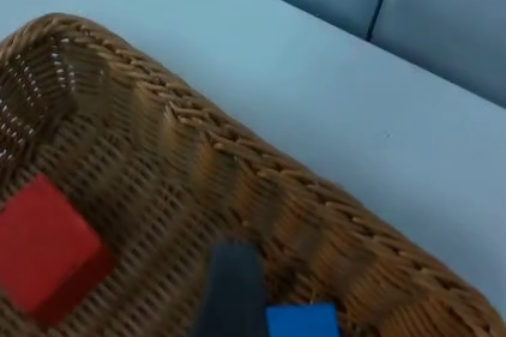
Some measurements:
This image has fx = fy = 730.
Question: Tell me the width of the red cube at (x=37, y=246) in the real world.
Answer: 4.9 centimeters

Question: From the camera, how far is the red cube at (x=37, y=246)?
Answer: 34.8 centimeters

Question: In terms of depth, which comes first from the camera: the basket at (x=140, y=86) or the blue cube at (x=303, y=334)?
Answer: the blue cube

